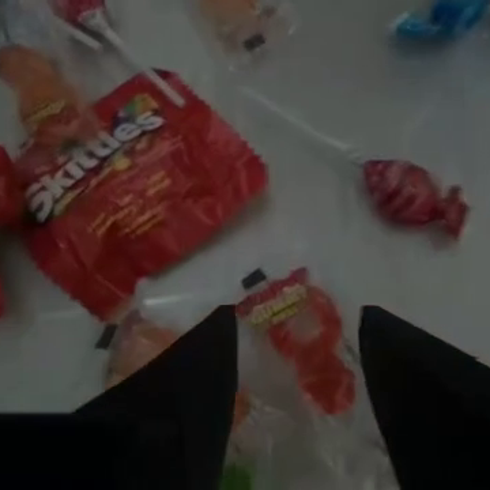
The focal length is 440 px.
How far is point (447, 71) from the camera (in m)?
0.178
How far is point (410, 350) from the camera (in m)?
0.079
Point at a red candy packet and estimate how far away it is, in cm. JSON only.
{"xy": [135, 195], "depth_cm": 14.9}
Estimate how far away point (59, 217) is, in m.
0.149
